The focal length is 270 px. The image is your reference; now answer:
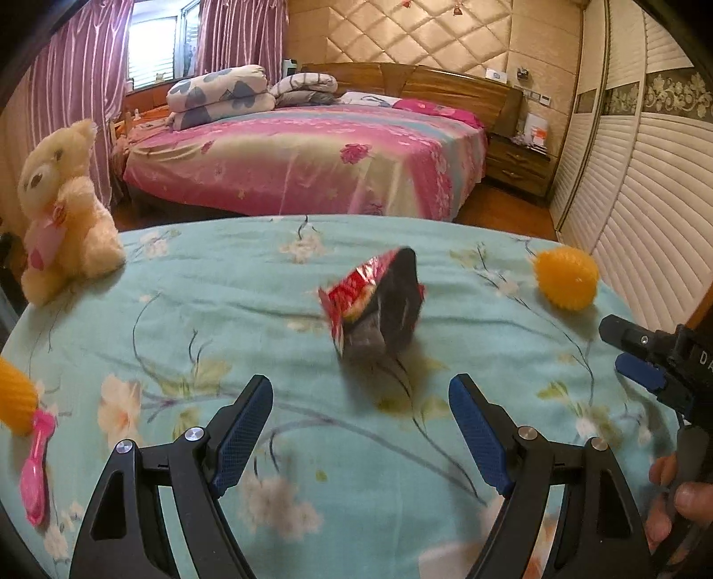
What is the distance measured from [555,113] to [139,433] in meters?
2.664

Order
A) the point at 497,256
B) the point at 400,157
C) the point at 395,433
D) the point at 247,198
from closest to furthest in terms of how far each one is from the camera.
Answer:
1. the point at 395,433
2. the point at 497,256
3. the point at 400,157
4. the point at 247,198

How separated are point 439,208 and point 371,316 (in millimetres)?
664

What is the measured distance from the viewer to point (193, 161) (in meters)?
0.727

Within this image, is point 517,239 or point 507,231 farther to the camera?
point 507,231

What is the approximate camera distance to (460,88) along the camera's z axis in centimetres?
159.0

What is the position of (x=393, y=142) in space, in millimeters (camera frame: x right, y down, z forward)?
(79, -381, 571)

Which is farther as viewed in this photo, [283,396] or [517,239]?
[517,239]

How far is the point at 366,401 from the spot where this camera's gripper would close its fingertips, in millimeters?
26

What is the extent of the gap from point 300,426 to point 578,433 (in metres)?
0.175

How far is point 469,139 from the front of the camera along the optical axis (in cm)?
107.1

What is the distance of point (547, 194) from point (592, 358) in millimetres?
2261

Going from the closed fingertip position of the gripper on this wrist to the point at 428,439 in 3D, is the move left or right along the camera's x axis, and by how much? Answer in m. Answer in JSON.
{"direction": "right", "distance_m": 0.036}

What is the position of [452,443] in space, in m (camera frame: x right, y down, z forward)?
(0.049, 0.073, 0.131)

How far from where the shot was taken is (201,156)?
2.320 feet

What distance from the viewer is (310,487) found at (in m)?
0.111

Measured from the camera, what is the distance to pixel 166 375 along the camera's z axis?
0.480ft

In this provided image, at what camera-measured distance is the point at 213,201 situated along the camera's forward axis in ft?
2.403

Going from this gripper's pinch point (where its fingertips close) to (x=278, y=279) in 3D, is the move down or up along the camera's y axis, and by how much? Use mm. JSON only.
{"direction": "up", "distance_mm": 55}

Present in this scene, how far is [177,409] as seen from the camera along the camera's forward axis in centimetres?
13.1

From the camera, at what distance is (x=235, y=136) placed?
0.666m

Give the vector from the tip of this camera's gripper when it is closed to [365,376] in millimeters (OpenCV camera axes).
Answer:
(4, 6, 30)

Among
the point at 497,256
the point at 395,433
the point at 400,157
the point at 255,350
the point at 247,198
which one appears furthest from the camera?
the point at 247,198

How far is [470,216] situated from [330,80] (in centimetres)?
130.8

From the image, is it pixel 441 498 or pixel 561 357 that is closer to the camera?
pixel 441 498

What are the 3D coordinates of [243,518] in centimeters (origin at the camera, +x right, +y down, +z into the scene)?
(-5.4, 9.9, 9.5)

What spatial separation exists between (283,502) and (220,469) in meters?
0.064
